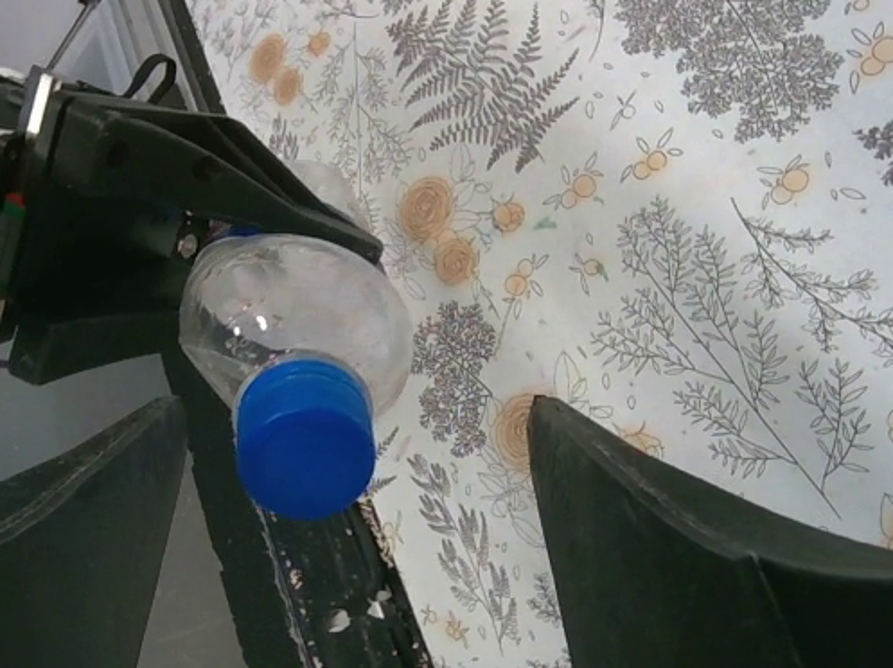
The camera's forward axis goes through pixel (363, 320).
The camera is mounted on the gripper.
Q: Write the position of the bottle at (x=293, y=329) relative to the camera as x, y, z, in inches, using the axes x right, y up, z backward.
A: (-0.7, -0.1, -7.0)
